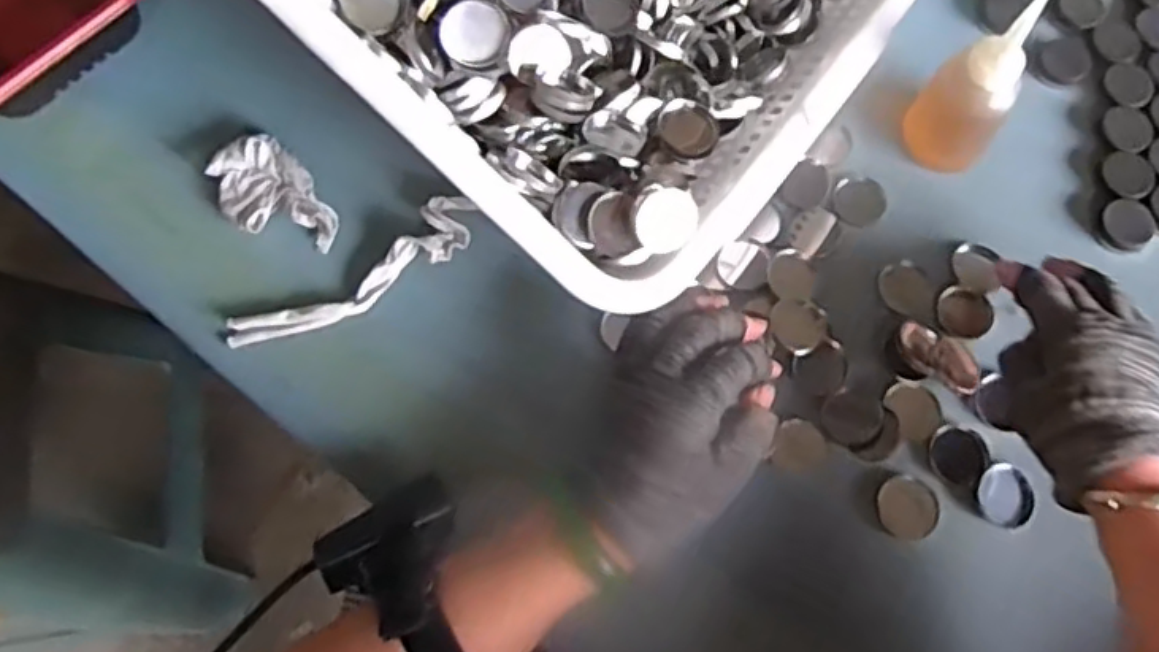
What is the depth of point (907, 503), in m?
0.490
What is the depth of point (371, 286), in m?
0.533
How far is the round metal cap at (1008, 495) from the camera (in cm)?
49.8
